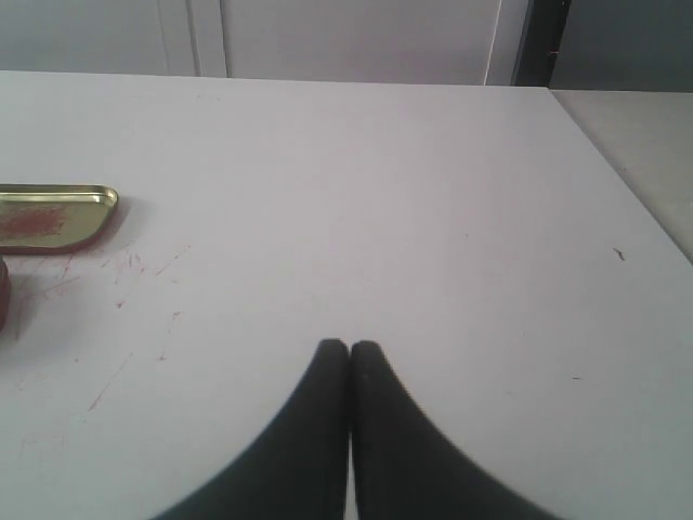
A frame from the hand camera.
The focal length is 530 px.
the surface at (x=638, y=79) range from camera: 80.8 cm
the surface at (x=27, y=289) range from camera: 37.2 cm
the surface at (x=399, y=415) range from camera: 8.2 cm
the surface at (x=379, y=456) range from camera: 7.2 cm
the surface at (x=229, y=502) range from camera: 6.1 cm
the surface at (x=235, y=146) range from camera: 55.4 cm
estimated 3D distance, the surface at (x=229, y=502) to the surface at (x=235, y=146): 51.8 cm
